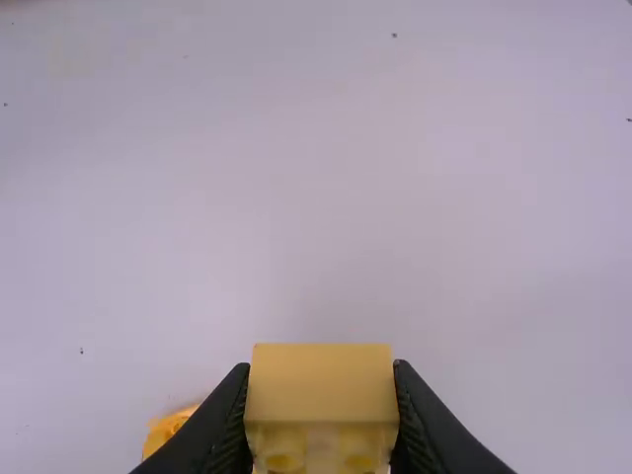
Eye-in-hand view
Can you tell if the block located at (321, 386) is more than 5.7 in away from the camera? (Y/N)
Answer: N
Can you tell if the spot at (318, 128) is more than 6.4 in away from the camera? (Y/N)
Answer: Y
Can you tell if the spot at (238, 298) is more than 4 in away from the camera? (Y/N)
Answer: Y
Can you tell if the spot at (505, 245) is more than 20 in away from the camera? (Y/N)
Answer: N
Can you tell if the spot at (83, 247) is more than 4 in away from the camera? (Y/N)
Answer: Y
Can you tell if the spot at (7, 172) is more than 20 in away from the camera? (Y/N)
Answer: N
